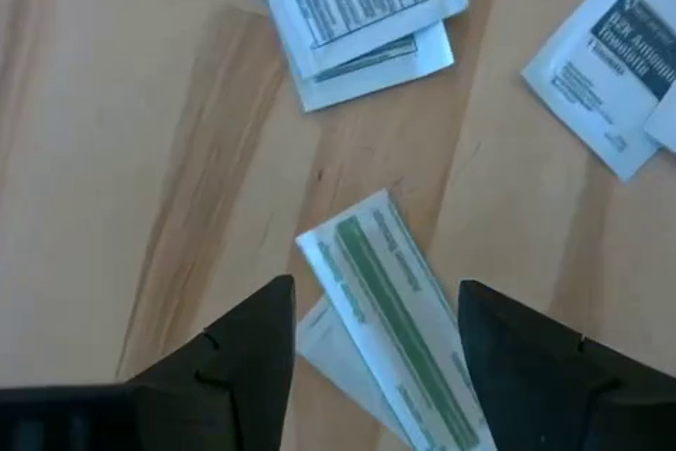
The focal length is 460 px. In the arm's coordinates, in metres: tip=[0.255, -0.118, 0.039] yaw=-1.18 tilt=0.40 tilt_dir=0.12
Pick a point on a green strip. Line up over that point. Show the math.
Green strip: pixel (378, 266)
Spot straight below the gripper: (361, 283)
Offset right in the image ≈ 0.005 m
Offset up in the image ≈ 0.005 m
Image right, in the arm's axes = (cos(yaw), sin(yaw)) = (cos(-1.18), sin(-1.18)) = (0.381, -0.925)
Image up, in the arm's axes = (-sin(yaw), cos(yaw)) = (0.925, 0.381)
Move = offset right * image right + offset up * image up = 0.005 * (0.381, -0.925) + 0.005 * (0.925, 0.381) = (0.007, -0.003) m
Target = tip + move = (0.255, -0.118) + (0.007, -0.003) = (0.262, -0.121) m
Length of the move = sqrt(0.007^2 + (-0.003)^2) = 0.008 m
Lined up to begin with (within 0.02 m)? 0.008 < 0.02, so yes
